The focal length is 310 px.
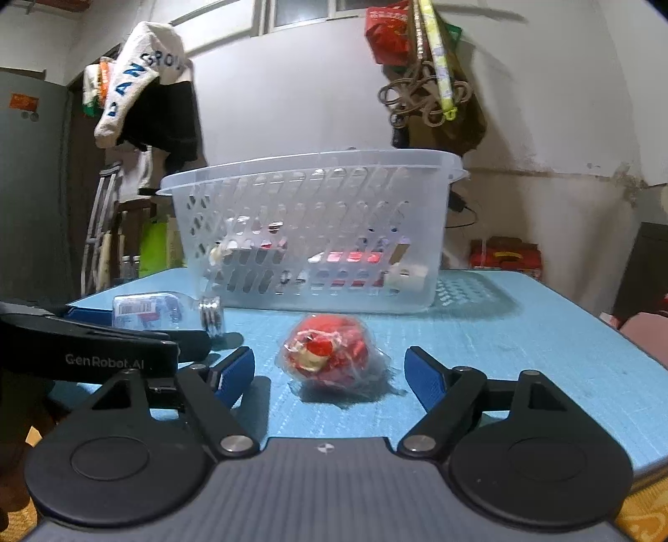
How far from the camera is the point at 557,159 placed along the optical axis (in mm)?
828

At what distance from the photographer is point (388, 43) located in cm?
75.7

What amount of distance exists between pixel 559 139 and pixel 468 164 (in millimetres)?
390

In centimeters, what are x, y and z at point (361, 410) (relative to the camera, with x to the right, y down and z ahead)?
(1.4, 5.8, 12.8)

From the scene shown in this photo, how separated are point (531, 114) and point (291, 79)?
0.917 metres

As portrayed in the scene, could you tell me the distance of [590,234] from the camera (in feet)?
2.739

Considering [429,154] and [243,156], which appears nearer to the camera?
[429,154]

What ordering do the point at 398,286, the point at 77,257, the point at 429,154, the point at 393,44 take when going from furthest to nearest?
the point at 77,257, the point at 393,44, the point at 398,286, the point at 429,154

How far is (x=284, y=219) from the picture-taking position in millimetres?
242

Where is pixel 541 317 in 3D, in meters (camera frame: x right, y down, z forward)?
(0.180, 0.034, 0.220)

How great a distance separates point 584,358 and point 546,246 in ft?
3.237

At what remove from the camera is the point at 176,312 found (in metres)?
0.179

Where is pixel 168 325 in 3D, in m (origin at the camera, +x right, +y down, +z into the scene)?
(-0.101, 0.030, 0.175)

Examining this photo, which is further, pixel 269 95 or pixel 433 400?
pixel 269 95

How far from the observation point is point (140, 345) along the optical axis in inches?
4.65

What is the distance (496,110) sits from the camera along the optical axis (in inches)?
33.87

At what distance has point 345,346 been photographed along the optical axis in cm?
12.3

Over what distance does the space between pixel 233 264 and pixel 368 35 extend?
0.922m

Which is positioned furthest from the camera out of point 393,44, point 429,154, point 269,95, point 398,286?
point 269,95

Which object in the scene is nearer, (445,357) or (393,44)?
(445,357)

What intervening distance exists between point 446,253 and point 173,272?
2.825ft

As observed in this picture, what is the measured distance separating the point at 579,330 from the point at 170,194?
375 millimetres

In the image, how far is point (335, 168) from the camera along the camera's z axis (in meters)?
0.215
